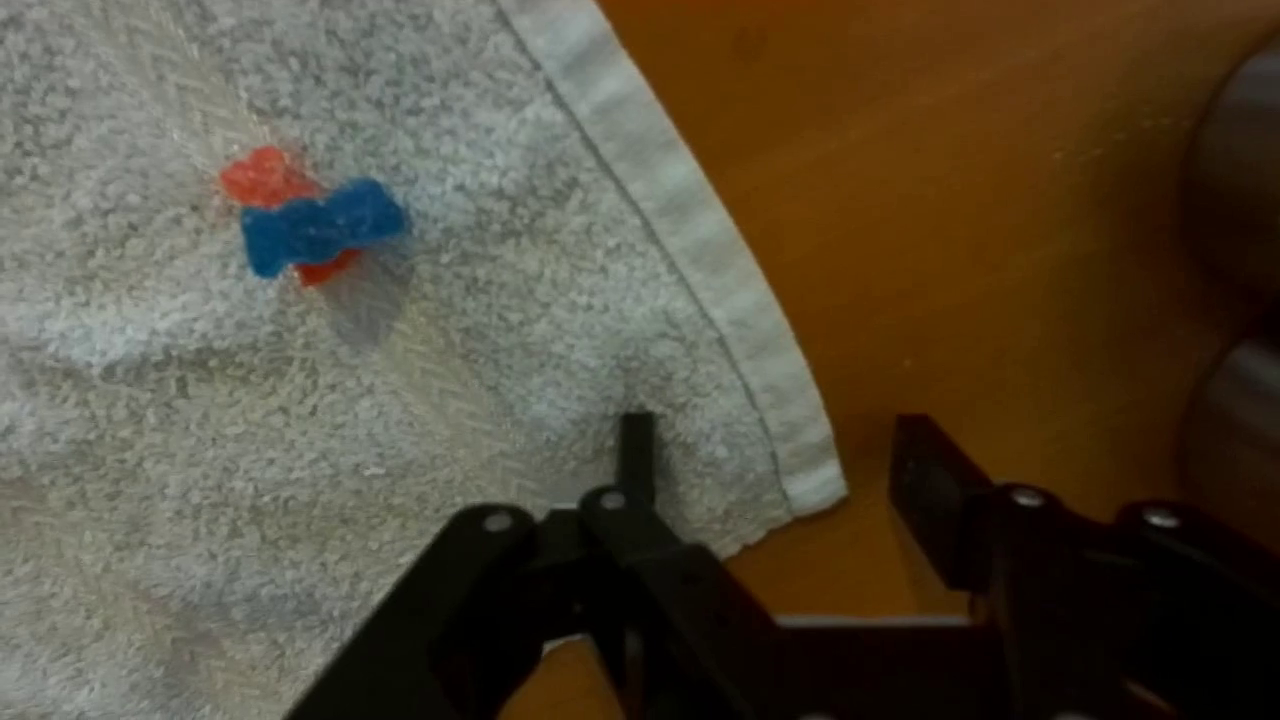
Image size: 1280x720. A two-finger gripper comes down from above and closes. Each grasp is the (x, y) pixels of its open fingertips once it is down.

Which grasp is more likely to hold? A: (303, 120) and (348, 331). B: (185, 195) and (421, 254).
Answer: A

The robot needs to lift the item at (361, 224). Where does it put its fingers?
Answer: [[262, 115], [380, 313]]

